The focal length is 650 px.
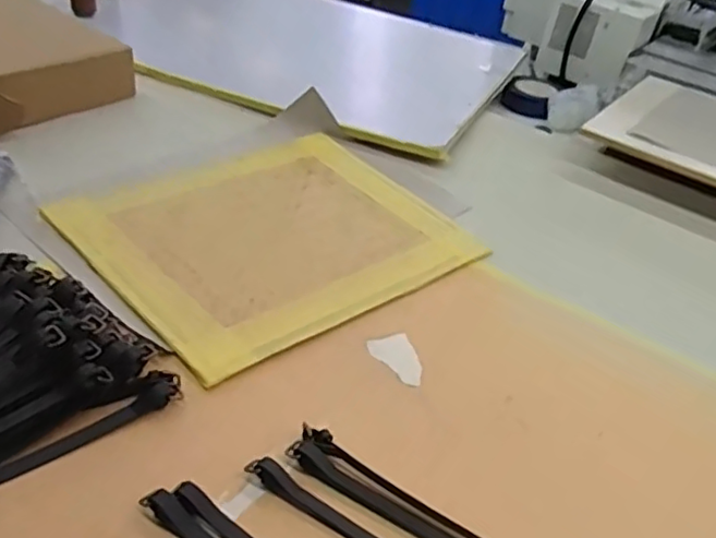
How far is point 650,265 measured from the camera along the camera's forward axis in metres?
1.10

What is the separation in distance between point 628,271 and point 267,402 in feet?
2.36

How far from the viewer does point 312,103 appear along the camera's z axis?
1190 mm

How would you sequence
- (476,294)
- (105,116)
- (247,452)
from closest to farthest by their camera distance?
(247,452), (476,294), (105,116)

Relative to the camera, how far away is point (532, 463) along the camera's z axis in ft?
2.05

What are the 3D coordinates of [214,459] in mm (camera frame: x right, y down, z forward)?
(-131, 174, 578)

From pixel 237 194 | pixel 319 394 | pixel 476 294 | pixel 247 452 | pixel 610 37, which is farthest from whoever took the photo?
pixel 610 37

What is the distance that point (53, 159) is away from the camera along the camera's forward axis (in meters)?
0.99

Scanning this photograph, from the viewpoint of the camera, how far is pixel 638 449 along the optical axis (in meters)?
0.64

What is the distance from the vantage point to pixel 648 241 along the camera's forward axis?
1113 millimetres

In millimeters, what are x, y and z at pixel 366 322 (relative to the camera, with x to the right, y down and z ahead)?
(10, 65, 769)

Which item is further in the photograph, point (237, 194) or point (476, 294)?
point (237, 194)

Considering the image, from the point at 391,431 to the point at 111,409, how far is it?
0.27 metres

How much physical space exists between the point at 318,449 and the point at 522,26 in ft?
4.84

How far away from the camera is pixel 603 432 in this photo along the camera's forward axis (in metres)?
0.66

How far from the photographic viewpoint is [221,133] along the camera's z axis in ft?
3.77

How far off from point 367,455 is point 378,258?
0.35m

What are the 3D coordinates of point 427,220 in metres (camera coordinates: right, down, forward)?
(0.102, -0.065, 0.983)

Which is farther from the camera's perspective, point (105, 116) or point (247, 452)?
point (105, 116)

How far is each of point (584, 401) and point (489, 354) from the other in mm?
118

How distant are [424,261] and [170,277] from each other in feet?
1.09

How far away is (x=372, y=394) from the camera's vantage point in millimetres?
675

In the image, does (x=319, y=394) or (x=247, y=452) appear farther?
(x=319, y=394)
